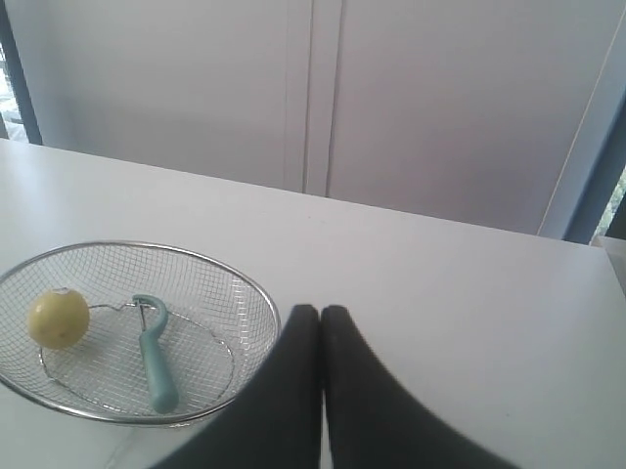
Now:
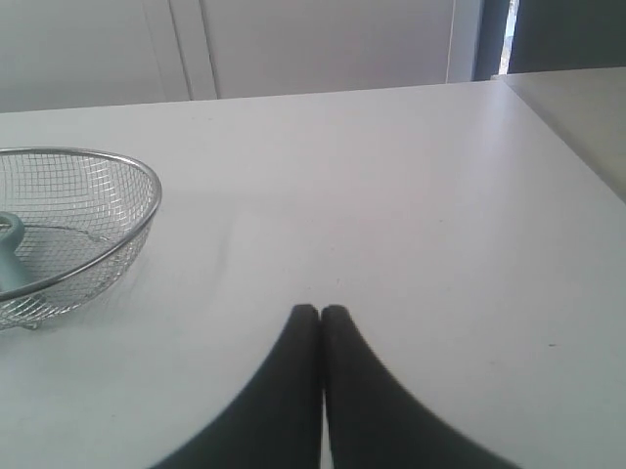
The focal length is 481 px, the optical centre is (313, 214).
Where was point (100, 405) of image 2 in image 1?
out of view
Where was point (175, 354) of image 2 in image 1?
out of view
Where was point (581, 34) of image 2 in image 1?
out of view
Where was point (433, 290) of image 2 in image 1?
out of view
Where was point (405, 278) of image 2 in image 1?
out of view
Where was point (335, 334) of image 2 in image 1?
on the gripper
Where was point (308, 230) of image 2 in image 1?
hidden
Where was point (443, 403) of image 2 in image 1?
out of view
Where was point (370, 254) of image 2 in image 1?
hidden
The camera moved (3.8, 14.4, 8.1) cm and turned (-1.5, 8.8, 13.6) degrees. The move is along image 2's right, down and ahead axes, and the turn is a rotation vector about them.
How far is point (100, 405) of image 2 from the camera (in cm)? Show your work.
Match in image 1: out of view, so can't triangulate
Estimated depth ≈ 29.0 cm
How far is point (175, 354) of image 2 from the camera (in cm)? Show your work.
Match in image 1: out of view, so can't triangulate
Estimated depth ≈ 32.1 cm
